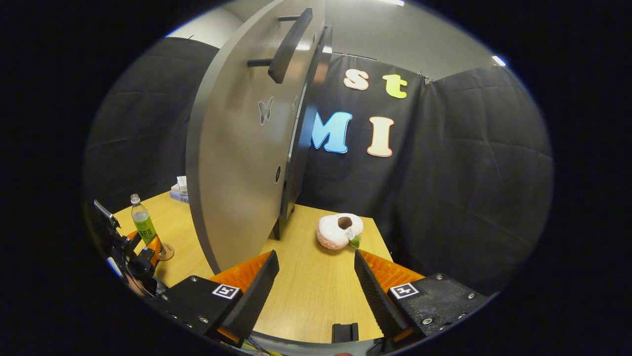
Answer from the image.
**Question:** So how far away from us is the point at [268, 246] in this picture?
**Answer:** ~462mm

**Question:** How far off is the point at [432, 171] from whoever took this picture?
**Answer:** ~702mm

**Question:** Give the depth of the point at [398, 132] relative to the camera.
**Answer:** ~873mm

**Question:** Tell me how far it is between the point at [296, 222] and the point at [268, 246].
**Answer:** ~198mm

**Question:** I need to know: is the point at [296, 222] over 900mm from the camera? Write 1 for yes and 0 for no.
**Answer:** 0

